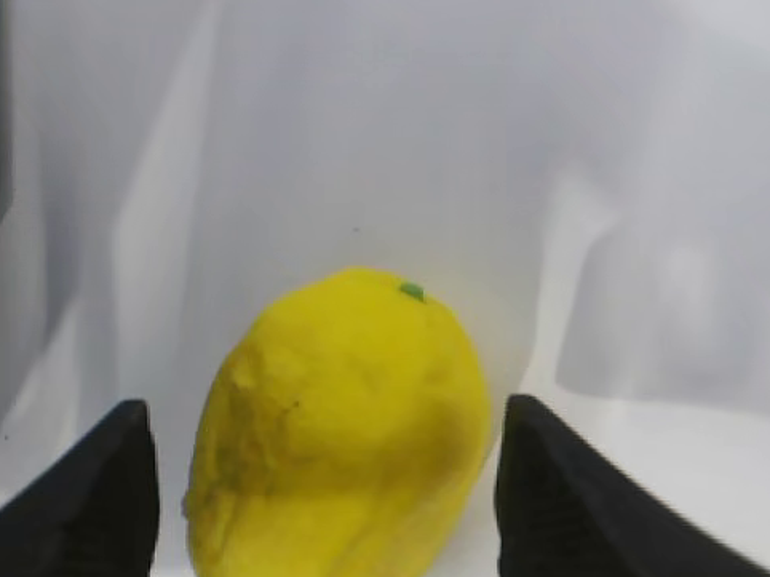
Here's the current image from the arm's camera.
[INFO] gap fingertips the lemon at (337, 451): 3 mm
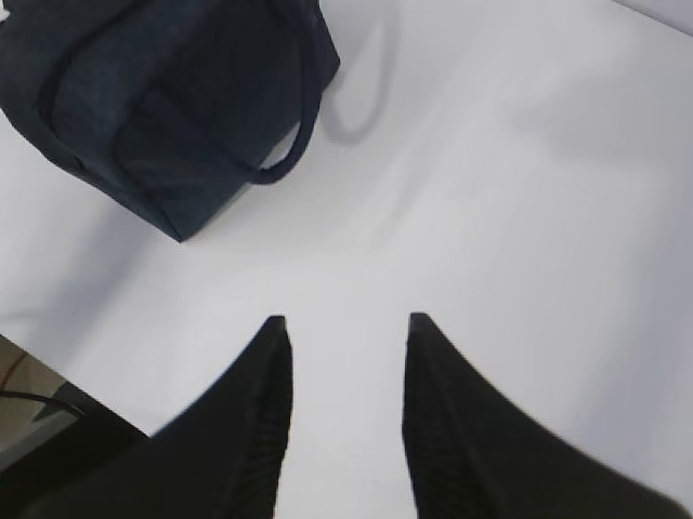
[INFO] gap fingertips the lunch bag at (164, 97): 264 mm
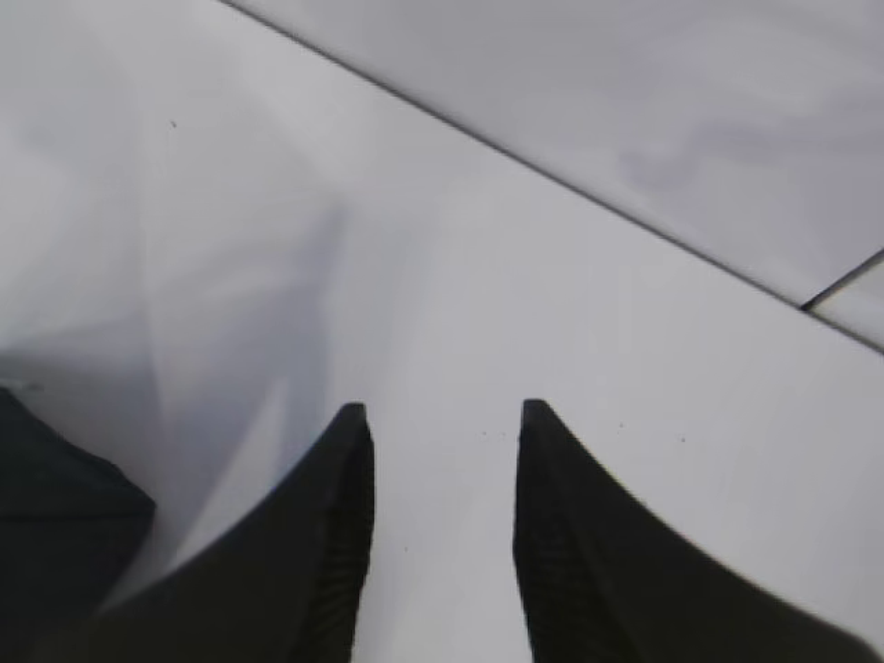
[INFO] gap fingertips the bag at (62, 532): 183 mm
